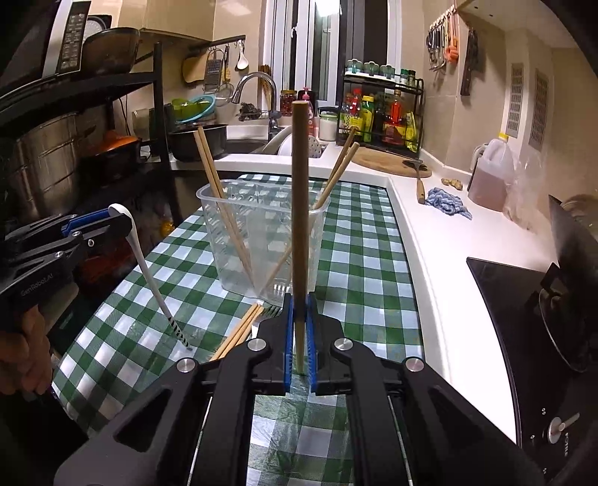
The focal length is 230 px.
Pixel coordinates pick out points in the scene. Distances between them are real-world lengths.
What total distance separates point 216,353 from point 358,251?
300 millimetres

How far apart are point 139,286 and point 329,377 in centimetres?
37.3

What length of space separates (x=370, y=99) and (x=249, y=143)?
0.64 meters

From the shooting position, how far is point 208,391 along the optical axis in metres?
0.06

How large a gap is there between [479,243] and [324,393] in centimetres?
47.0

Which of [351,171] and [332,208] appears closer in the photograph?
[332,208]

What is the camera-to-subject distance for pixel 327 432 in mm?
171

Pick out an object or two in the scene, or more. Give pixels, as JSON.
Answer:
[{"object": "clear plastic holder", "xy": [262, 239]}]

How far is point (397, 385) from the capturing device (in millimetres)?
63

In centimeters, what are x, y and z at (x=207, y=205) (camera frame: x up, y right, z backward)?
(4.5, -10.5, -24.5)

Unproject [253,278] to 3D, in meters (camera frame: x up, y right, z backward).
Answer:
(-0.044, -0.061, -0.297)

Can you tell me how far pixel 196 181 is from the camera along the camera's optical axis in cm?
80.6

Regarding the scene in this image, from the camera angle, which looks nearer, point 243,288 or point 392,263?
point 243,288

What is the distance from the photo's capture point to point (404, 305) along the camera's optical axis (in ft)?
1.02

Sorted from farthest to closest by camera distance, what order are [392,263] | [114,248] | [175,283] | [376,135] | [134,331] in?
[376,135] → [114,248] → [392,263] → [175,283] → [134,331]

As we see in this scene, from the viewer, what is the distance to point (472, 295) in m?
0.25

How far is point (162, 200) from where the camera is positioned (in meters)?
0.84

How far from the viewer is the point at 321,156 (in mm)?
802
